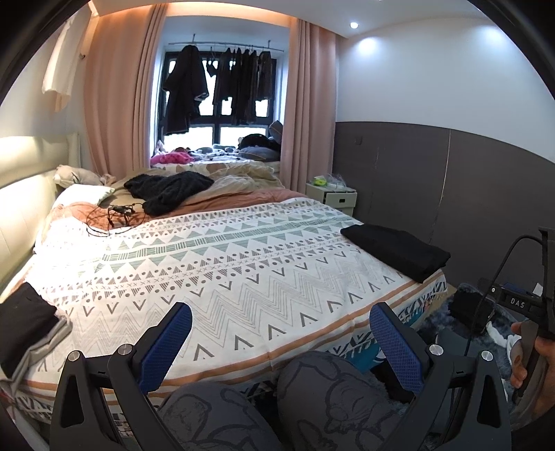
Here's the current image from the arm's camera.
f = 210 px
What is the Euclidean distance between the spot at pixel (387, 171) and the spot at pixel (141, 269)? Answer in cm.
Around 193.6cm.
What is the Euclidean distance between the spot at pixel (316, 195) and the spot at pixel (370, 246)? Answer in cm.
Around 129.6cm.
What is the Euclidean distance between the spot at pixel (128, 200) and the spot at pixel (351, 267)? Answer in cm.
Around 134.4cm.
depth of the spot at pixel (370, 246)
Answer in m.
Roughly 0.743m.
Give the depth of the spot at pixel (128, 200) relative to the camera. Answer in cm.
Depth: 111.7cm.
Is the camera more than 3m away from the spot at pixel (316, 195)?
no
